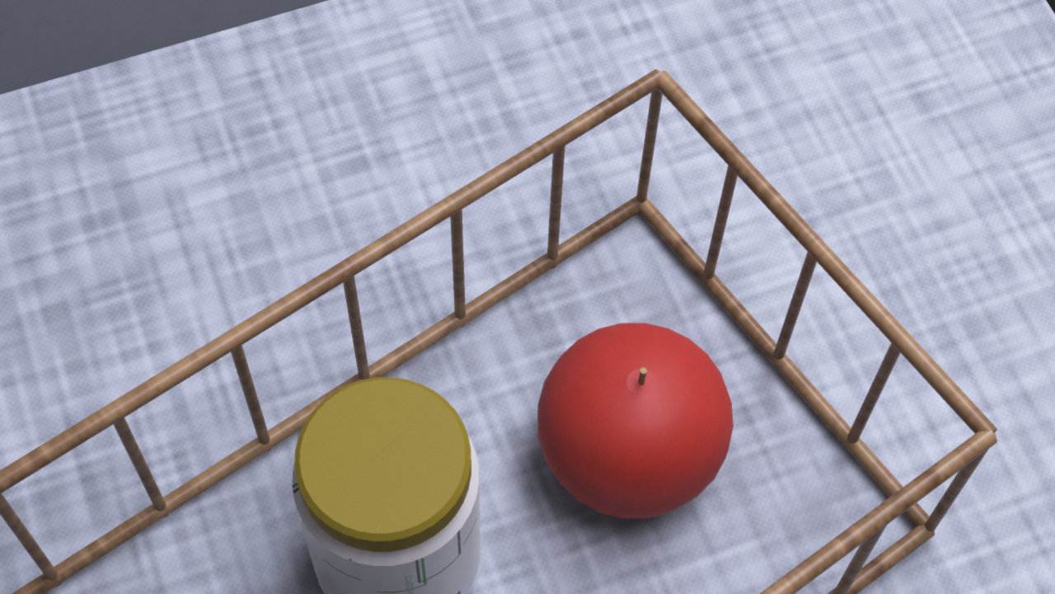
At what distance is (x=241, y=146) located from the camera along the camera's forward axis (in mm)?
767

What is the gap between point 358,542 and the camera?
57.8cm

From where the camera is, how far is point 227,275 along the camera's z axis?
73.6 cm

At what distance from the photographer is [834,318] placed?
0.731 meters

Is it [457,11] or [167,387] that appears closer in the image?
[167,387]

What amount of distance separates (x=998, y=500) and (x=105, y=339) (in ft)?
1.237

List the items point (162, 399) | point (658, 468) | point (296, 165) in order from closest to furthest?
point (658, 468), point (162, 399), point (296, 165)

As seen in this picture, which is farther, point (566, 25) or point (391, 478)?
point (566, 25)

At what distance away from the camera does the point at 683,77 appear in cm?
78.8

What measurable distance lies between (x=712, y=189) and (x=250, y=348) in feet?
0.707

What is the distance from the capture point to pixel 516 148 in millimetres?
769

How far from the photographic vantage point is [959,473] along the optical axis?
629 millimetres

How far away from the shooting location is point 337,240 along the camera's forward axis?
745 mm

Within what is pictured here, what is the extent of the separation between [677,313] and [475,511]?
0.164 m

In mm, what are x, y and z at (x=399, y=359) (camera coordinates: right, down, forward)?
(-54, 26, 711)

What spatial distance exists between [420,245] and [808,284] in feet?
0.589

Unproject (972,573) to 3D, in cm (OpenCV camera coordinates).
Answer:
(17.8, 11.0, 67.9)
